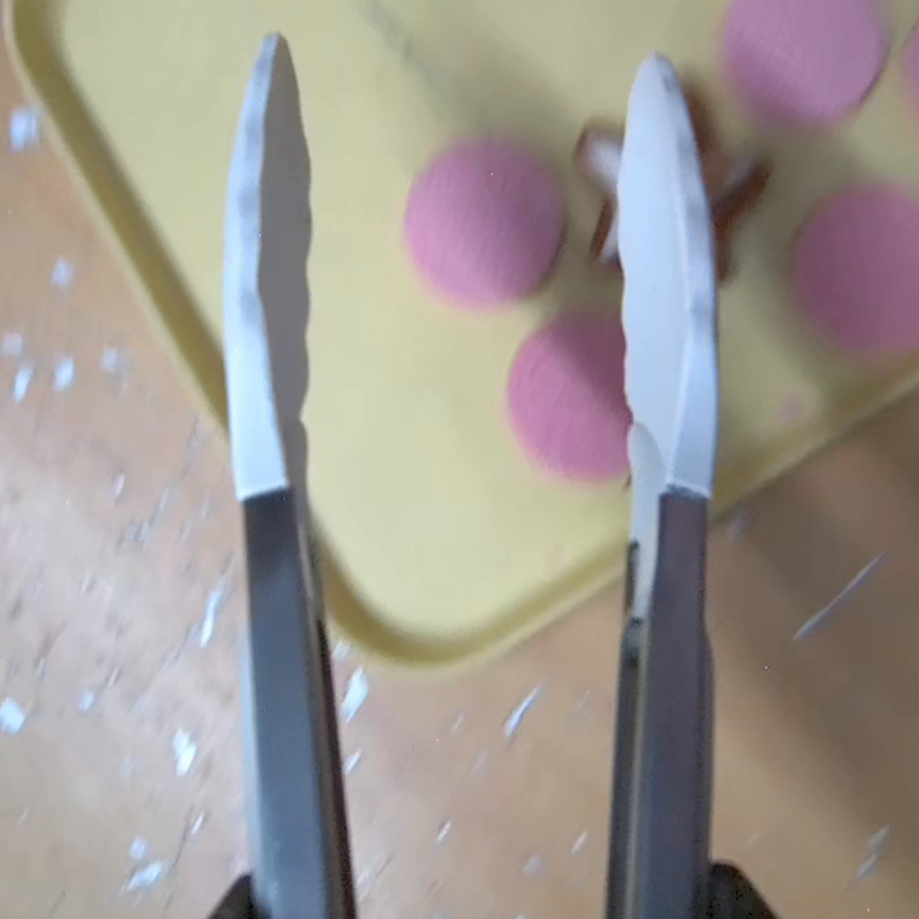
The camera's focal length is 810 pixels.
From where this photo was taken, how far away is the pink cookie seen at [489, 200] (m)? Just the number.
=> 0.218
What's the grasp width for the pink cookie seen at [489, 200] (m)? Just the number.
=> 0.043
